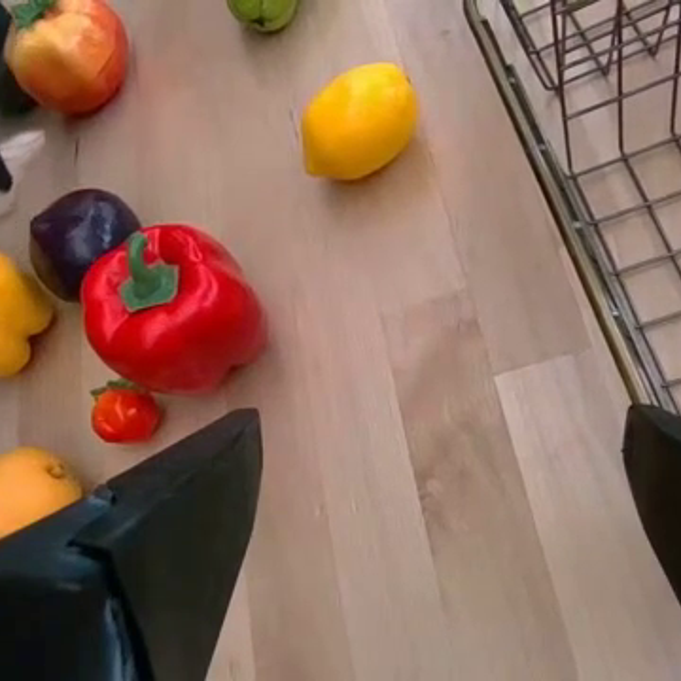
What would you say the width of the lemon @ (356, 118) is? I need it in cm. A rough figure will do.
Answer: 6 centimetres
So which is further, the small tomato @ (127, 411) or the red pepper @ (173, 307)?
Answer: The small tomato
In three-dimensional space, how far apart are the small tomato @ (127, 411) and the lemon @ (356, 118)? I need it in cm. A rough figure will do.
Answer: 19 centimetres
